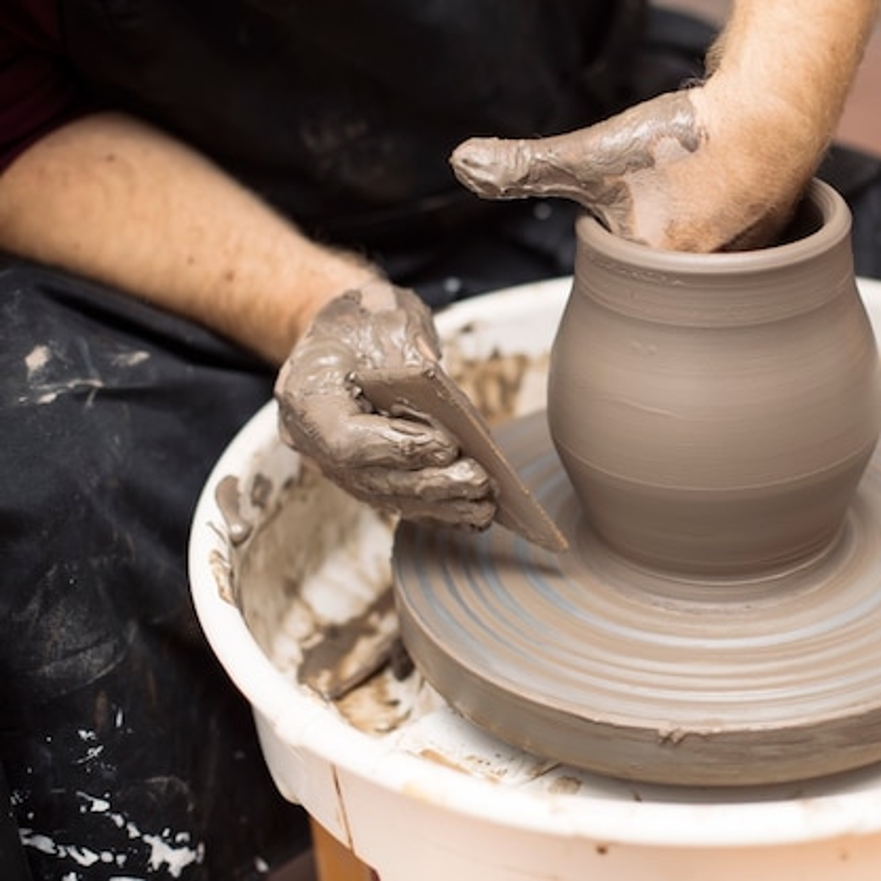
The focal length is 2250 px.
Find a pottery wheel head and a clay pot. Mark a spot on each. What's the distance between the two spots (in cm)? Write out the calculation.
Pottery wheel head: at (732, 636), depth ≈ 103.3 cm
Clay pot: at (717, 398), depth ≈ 100.1 cm
Difference across the image ≈ 10.9 cm
Depth difference = 103.3 - 100.1 = 3.2 cm
Straight-line distance = sqrt(difference across the image^2 + depth difference^2) = sqrt(10.9^2 + 3.2^2) = 11.4 cm
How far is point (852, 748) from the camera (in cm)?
98.7
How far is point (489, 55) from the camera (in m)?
1.278
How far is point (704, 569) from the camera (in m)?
1.051
